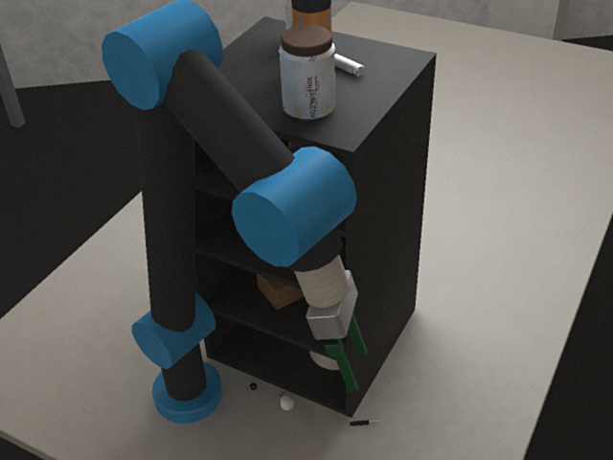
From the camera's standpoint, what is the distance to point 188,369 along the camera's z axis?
1410mm

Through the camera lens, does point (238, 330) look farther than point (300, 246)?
Yes

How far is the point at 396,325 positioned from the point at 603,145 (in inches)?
36.91

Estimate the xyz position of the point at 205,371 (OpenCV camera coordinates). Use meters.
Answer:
(-0.198, 0.277, 1.517)

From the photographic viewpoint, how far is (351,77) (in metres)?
1.224

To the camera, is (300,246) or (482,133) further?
(482,133)

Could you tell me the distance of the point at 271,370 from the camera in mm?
1542

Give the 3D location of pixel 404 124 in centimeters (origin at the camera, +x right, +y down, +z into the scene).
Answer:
(15.6, -16.9, 123.2)

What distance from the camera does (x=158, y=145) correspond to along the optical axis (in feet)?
3.365

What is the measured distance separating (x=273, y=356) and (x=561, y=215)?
819 millimetres

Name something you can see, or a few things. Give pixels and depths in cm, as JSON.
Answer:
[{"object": "jar", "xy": [307, 72], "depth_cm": 107.5}]

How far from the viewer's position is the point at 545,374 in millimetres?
1527

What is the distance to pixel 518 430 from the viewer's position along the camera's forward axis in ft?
4.693

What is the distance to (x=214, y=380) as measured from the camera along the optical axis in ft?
4.915

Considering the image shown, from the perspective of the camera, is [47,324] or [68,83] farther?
[68,83]

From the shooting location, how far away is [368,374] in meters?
1.479

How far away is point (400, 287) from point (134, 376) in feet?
1.847

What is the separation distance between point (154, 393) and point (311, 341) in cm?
33.0
